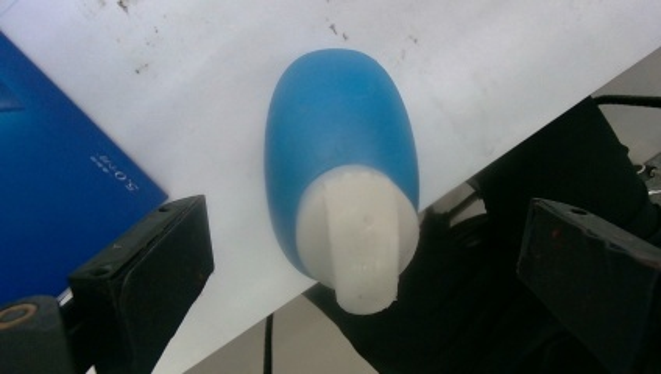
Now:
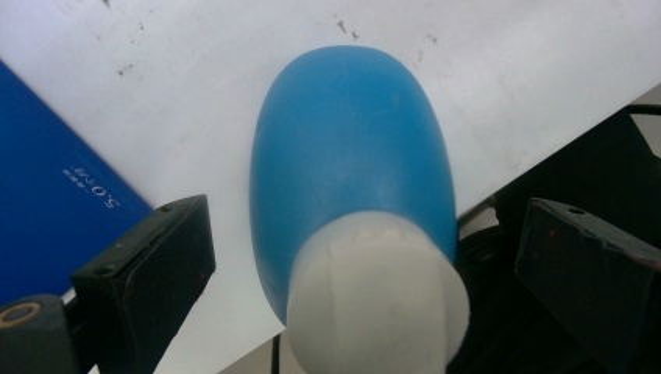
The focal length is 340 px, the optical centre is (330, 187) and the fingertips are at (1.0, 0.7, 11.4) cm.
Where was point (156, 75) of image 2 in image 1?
[169, 73]
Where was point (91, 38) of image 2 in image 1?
[111, 40]
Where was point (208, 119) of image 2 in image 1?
[215, 112]
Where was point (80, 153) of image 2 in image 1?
[102, 143]
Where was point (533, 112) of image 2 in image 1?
[505, 104]
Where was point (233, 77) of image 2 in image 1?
[237, 74]
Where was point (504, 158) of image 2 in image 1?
[479, 144]
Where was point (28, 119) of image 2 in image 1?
[58, 112]
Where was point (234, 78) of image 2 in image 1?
[238, 75]
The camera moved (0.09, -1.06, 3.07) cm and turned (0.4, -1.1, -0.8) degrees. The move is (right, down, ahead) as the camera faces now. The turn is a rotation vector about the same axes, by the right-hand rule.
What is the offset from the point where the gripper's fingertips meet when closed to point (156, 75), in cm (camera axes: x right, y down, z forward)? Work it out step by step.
In image 1: (169, 73)
Lens distortion: small
With the camera's turn undone = (169, 73) rotated by (-0.4, 1.1, 0.8) degrees = (179, 74)
Disparity in x = 179 - 156 = 23 px
Pixels from centre = 179 - 330 = -151 px
Depth = (focal length * move right - pixels from centre * move ahead) / disparity = (340 * 0.09 - (-151) * 3.07) / 23 = (30.6 - (-463.57)) / 23 = 494.17 / 23 = 21.5 cm
Right of the camera: about -11.1 cm
Down from the camera: about -7.2 cm
Offset = (right, down, depth) - fingertips = (-11.1, -7.2, 21.5) - (1.0, 0.7, 11.4) = (-12.1, -7.9, 10.1) cm
Is that point where the fingertips would close? no
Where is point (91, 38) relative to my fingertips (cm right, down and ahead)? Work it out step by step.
In image 1: (111, 40)
Lens distortion: small
With the camera's turn undone = (111, 40) rotated by (-0.4, 1.1, 0.8) degrees = (123, 42)
Disparity in x = 123 - 91 = 32 px
Pixels from centre = 123 - 330 = -207 px
Depth = (focal length * move right - pixels from centre * move ahead) / disparity = (340 * 0.09 - (-207) * 3.07) / 32 = (30.6 - (-635.49)) / 32 = 666.09 / 32 = 20.8 cm
Right of the camera: about -14.9 cm
Down from the camera: about -9.3 cm
Offset = (right, down, depth) - fingertips = (-14.9, -9.3, 20.8) - (1.0, 0.7, 11.4) = (-15.9, -10.0, 9.4) cm
Is that point where the fingertips would close? no
